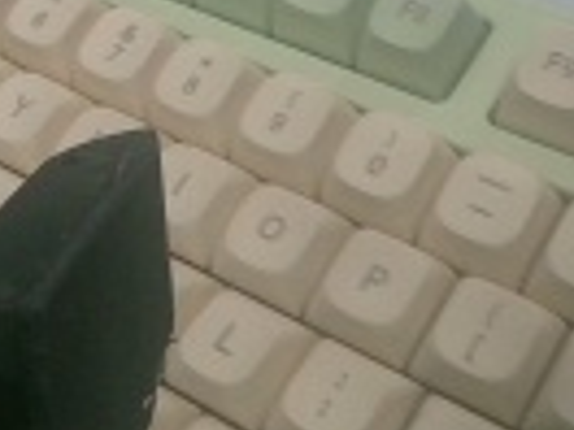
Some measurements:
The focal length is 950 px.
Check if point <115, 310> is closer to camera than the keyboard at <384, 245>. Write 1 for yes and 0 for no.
1

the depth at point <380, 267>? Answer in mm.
Around 143 millimetres

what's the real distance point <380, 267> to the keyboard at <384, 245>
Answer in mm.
Around 4 millimetres

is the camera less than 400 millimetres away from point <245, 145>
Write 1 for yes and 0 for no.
1

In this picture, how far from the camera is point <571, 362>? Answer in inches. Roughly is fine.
Around 5 inches

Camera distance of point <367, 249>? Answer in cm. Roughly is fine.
Around 15 centimetres

